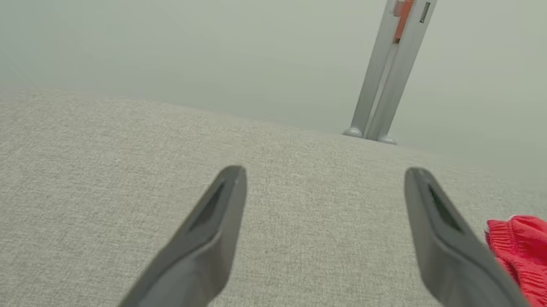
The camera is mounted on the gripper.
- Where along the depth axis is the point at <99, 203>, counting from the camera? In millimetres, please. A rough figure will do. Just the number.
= 286
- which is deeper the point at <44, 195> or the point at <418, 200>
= point at <44, 195>
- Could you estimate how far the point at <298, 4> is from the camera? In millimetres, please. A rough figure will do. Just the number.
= 671
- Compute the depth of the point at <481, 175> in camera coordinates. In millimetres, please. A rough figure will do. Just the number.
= 425
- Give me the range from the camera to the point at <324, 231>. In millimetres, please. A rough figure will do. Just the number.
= 292
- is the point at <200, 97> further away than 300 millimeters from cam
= yes
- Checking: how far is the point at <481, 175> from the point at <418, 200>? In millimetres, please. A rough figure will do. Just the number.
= 387
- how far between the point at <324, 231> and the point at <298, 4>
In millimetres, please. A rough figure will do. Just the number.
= 492
